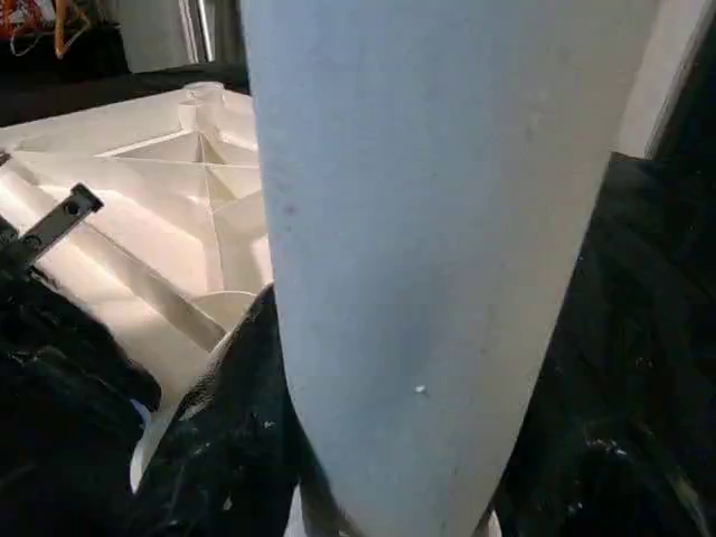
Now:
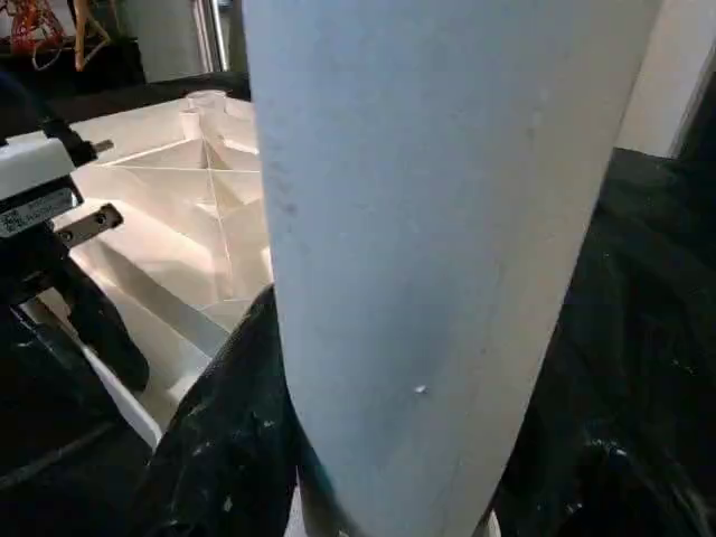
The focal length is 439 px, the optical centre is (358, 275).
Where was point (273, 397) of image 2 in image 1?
on the gripper
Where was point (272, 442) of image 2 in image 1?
on the gripper
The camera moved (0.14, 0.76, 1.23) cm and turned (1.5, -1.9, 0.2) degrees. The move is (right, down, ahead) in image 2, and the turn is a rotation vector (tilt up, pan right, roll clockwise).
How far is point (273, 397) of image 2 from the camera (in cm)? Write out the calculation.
Match in image 1: it moves with the camera, so can't triangulate
Depth ≈ 6.6 cm
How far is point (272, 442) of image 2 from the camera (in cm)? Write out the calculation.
Match in image 1: it moves with the camera, so can't triangulate
Depth ≈ 6.4 cm
